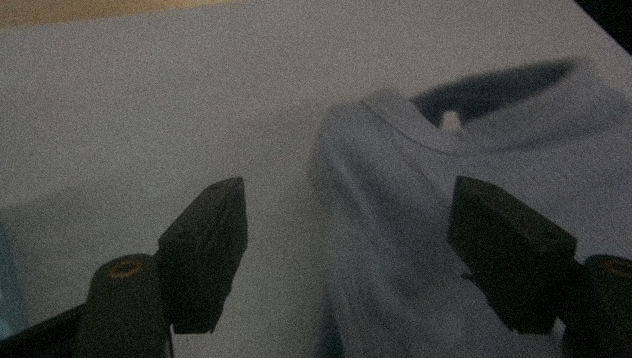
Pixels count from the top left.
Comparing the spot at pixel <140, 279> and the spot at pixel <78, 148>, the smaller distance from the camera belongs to the spot at pixel <140, 279>.
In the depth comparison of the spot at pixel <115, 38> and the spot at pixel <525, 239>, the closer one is the spot at pixel <525, 239>.
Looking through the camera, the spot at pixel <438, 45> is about 319 millimeters away.
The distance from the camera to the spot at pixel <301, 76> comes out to 256 millimeters.
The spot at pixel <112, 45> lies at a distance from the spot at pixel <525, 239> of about 266 millimeters.
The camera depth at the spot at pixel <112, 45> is 225 millimeters.
